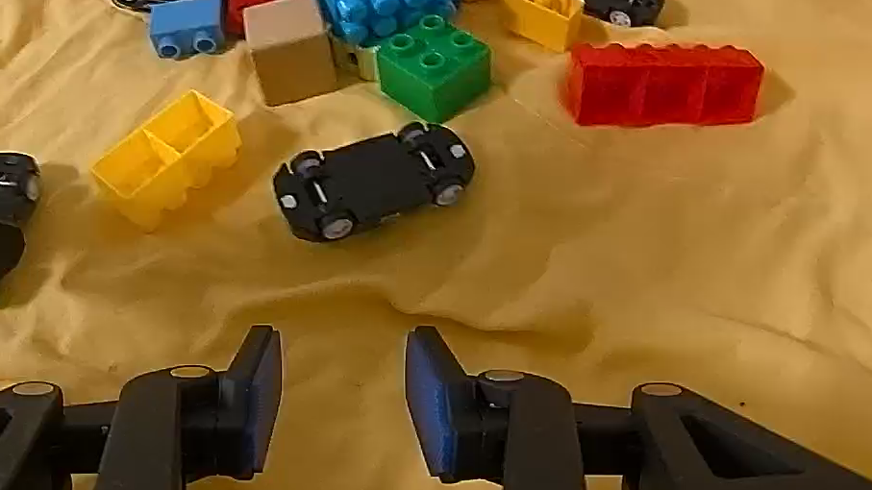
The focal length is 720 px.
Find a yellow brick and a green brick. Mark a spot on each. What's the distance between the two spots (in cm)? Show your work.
Yellow brick: pixel (168, 160), depth: about 24.5 cm
Green brick: pixel (435, 64), depth: about 25.4 cm
Gap across the image: about 10.0 cm
Depth gap = 25.4 - 24.5 = 0.9 cm
Straight-line distance = sqrt(gap across the image^2 + depth gap^2) = sqrt(10.0^2 + 0.9^2) = 10.0 cm
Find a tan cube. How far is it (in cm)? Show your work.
Location: (290, 50)
Opposite edges: (277, 4), (310, 98)
Apparent size = sqrt((310 - 277)^2 + (98 - 4)^2) = 100 px
True size: about 3.9 cm
Depth = focal length * true size / apparent size = 720 * 3.9 / 100 = 28.1 cm
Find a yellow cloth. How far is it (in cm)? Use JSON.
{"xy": [687, 281], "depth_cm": 20.4}
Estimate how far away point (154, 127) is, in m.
0.248
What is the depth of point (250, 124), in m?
0.271
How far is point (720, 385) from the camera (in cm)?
17.8
